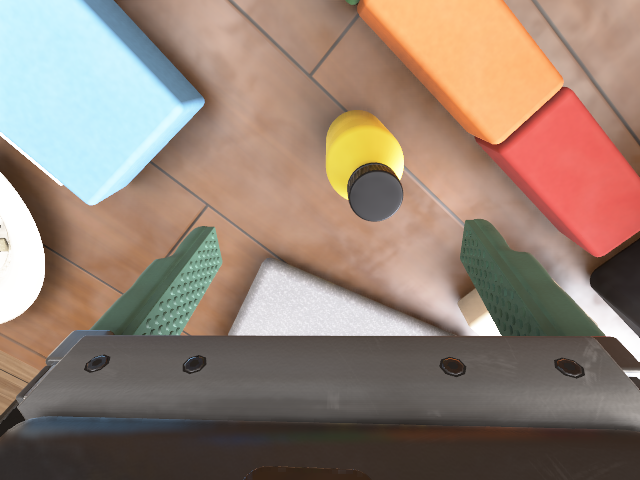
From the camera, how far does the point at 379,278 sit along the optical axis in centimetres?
35.1

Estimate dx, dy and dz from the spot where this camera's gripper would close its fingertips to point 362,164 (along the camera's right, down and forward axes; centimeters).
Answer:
(1.4, -4.0, 2.3)

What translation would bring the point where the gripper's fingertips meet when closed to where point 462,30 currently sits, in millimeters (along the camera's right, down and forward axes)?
(76, -124, 47)

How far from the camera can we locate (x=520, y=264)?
4.67 inches

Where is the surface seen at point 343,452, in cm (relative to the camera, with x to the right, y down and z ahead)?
(0.4, 3.2, 5.3)

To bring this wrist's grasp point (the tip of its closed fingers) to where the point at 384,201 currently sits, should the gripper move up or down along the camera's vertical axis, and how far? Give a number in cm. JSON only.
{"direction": "up", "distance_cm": 1.9}

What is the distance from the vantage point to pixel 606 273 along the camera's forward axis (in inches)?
12.85

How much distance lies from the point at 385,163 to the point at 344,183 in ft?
0.082

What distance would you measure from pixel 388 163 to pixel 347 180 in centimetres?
2.4

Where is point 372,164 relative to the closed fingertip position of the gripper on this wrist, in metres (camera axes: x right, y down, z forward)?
(0.018, -0.038, 0.010)

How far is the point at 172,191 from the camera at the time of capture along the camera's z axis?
316 millimetres

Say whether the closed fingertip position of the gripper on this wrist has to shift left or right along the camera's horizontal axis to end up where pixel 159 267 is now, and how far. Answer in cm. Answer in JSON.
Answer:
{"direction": "left", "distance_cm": 6.7}

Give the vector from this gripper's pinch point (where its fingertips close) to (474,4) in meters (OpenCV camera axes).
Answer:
(0.081, -0.136, 0.041)

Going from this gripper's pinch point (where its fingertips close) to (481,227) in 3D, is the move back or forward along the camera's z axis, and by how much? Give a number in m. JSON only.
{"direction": "back", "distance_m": 0.019}

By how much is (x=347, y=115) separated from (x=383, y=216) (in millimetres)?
120

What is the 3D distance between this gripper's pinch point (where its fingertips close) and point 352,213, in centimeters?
16.1

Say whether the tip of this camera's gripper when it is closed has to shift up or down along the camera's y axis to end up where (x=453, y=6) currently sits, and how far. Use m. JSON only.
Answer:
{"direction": "up", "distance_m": 0.135}

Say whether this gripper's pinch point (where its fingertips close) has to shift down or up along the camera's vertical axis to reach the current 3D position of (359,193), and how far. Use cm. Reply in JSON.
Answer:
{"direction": "up", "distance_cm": 2.3}

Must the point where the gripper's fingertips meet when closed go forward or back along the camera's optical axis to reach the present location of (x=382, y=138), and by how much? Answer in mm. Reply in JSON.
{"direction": "forward", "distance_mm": 38}

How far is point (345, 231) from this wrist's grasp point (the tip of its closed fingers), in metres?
0.167
